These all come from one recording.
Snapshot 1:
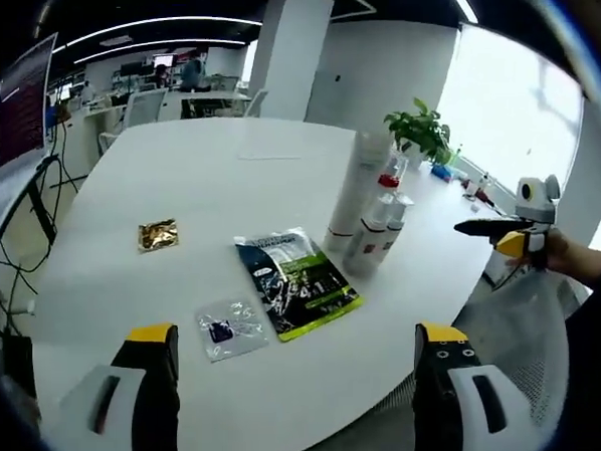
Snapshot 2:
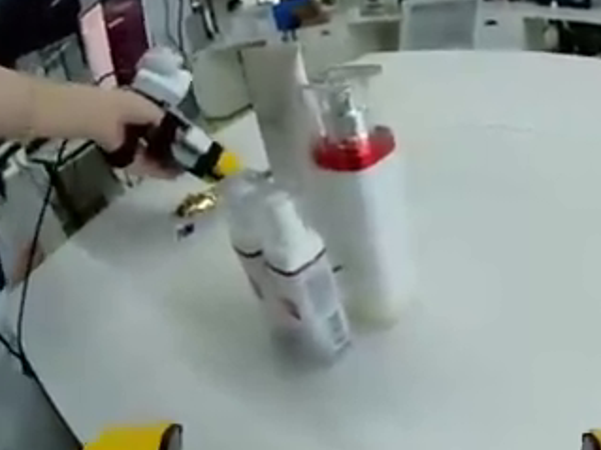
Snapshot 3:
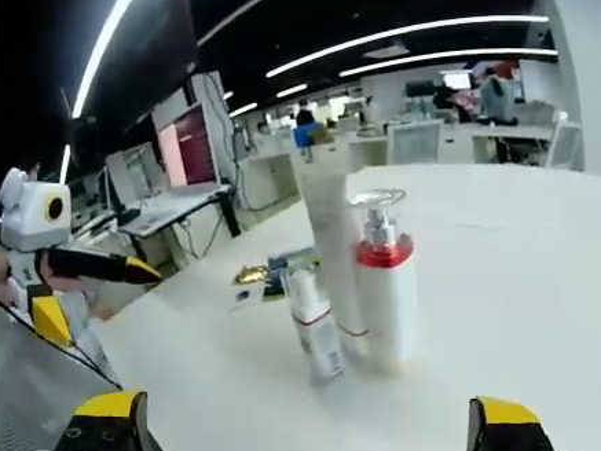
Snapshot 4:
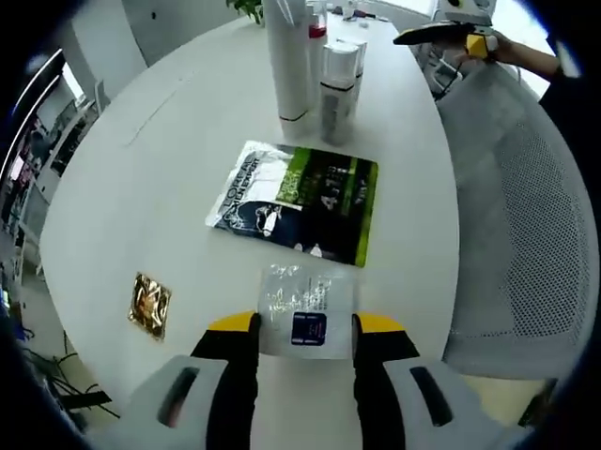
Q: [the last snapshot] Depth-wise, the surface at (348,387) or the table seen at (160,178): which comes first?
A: the surface at (348,387)
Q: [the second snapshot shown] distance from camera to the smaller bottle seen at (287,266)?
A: 8.1 in
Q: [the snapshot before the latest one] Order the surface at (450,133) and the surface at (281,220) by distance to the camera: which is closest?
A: the surface at (281,220)
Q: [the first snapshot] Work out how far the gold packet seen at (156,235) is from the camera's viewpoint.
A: 10.6 in
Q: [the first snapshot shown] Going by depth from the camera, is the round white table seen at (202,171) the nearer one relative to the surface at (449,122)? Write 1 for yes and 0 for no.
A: 1
